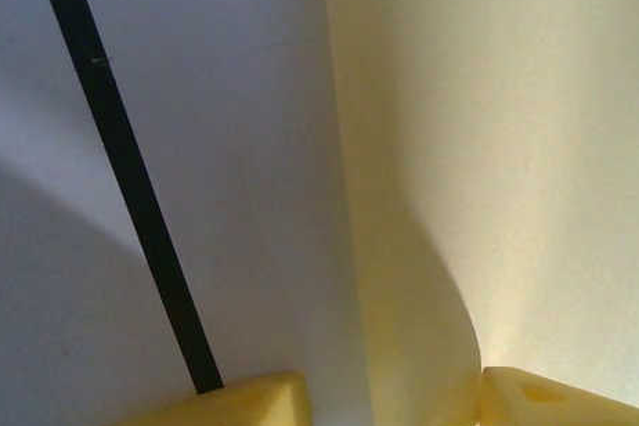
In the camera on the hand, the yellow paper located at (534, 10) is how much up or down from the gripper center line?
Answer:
Moving 6cm up aligns it.
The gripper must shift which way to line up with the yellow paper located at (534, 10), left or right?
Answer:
I'm going with right.
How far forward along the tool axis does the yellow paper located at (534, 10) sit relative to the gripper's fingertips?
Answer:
The yellow paper located at (534, 10): 3cm.
